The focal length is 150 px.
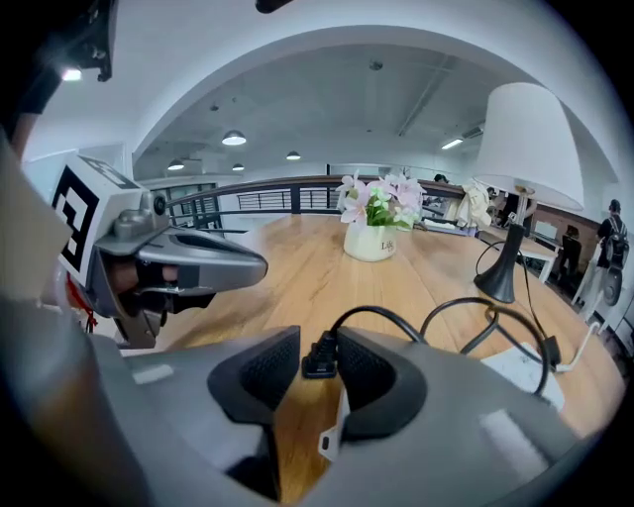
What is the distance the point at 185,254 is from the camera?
0.279ft

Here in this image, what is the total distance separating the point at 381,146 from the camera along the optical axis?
13.479 feet

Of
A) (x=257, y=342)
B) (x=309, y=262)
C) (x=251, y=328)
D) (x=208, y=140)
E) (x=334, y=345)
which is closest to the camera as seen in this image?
(x=257, y=342)

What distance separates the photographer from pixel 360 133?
3847mm

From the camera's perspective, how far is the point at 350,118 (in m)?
3.27

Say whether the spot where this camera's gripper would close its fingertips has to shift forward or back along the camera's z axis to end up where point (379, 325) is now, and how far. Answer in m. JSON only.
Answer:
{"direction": "forward", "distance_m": 0.055}

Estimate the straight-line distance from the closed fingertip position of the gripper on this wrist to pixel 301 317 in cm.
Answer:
7.7

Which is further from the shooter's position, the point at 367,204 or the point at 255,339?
the point at 367,204

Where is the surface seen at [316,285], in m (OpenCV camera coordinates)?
(-0.001, 0.052, 0.238)

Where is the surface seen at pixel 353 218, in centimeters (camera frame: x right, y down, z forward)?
(6.7, -6.5, 26.8)

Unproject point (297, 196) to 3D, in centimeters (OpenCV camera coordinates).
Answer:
(-13.3, -39.3, 99.0)

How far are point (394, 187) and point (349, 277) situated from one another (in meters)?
0.19

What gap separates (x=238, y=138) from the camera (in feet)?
7.92

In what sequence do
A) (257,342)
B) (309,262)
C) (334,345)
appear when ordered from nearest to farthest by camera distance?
(257,342) → (334,345) → (309,262)

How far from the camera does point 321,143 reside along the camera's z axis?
4250mm

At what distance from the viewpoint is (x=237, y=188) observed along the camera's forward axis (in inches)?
41.55

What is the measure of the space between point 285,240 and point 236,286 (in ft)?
1.13

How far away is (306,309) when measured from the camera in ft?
0.62

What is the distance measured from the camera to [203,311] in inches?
6.94

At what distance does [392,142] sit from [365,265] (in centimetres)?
568.9

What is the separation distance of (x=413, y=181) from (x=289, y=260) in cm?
31.3

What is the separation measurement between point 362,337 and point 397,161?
6035 mm

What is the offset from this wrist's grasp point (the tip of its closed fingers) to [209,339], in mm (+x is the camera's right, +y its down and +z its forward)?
(-117, 46, 31)

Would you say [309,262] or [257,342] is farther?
[309,262]

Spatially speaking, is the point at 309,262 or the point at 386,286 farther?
the point at 309,262

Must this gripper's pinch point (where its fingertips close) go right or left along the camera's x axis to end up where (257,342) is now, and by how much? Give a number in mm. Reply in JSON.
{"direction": "left", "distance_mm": 28}

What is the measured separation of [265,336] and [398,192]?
28.7cm
